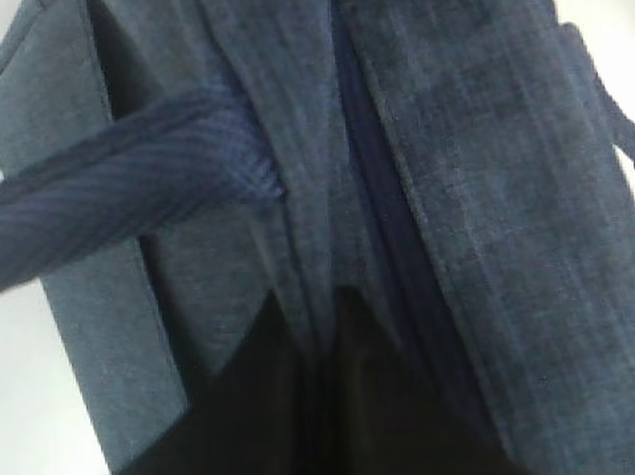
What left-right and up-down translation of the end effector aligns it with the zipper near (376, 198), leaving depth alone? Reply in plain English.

That's 10mm to the right and 27mm up.

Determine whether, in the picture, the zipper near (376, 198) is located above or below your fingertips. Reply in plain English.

In the picture, the zipper near (376, 198) is above the fingertips.

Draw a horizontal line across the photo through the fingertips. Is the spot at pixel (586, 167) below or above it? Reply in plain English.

The spot at pixel (586, 167) appears above the fingertips in the photo.

